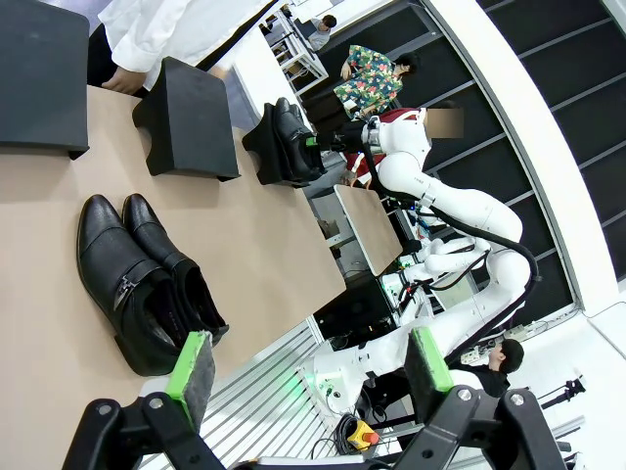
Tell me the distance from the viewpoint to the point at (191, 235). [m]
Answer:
0.658 m
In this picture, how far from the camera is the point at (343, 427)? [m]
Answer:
1.011 m
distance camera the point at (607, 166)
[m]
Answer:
3.555 m
